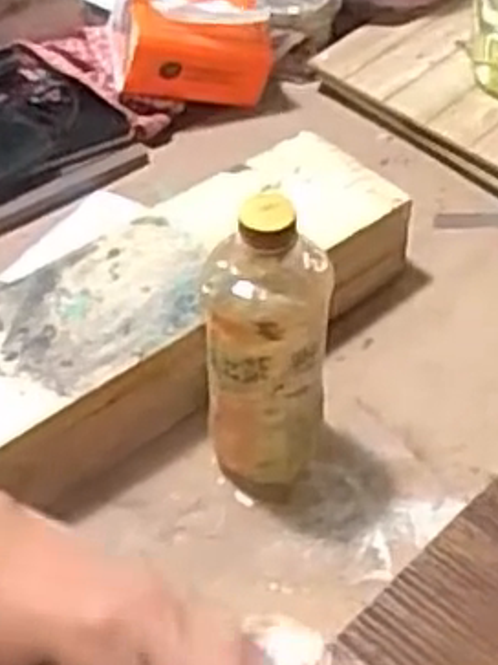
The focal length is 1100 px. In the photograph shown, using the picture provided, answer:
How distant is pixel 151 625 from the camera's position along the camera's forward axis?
386 millimetres

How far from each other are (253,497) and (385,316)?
18.0 centimetres

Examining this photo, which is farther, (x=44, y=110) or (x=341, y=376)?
(x=44, y=110)

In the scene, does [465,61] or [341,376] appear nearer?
[341,376]

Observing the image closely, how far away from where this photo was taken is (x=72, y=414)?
646mm

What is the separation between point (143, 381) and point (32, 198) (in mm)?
271

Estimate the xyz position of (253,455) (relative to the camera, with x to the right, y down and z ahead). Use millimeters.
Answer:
(4, 73, 669)

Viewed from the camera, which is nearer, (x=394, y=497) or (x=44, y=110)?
(x=394, y=497)

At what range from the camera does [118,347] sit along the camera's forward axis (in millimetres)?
670

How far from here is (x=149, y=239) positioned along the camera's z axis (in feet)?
2.443

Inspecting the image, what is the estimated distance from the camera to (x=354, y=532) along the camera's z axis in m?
0.668

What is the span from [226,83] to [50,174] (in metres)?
0.176

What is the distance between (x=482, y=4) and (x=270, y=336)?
470mm

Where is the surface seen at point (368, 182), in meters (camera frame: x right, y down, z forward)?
(0.086, -0.107, 0.777)

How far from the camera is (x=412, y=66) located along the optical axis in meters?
0.972

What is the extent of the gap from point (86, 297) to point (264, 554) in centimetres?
19.4

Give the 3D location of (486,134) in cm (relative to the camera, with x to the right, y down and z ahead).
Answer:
(19.9, -16.6, 90.0)

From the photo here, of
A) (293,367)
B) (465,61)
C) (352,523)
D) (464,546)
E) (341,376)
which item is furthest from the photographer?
(465,61)

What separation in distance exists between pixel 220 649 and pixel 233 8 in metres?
0.644

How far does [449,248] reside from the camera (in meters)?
0.847

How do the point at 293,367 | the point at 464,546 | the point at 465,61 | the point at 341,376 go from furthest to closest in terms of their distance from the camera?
the point at 465,61
the point at 341,376
the point at 293,367
the point at 464,546

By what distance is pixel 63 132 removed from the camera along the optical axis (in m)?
0.924

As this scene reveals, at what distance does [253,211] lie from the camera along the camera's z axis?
1.823ft
